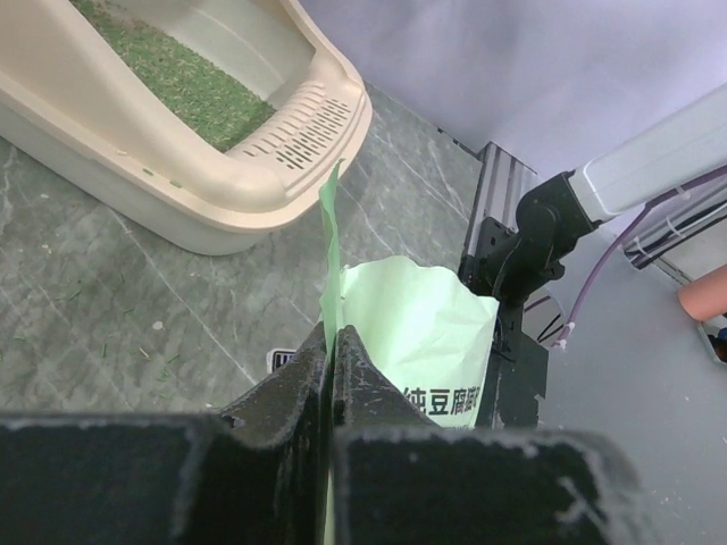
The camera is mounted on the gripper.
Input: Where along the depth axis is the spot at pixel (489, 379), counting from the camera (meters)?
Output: I'd estimate 0.476 meters.
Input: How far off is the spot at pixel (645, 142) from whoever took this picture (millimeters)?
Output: The depth is 410 millimeters.
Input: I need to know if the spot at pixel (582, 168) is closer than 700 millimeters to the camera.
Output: Yes
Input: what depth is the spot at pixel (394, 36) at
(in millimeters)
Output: Estimated at 698 millimeters.
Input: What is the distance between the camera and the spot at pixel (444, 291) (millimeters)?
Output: Its depth is about 217 millimeters.
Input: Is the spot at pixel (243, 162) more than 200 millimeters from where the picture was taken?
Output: Yes
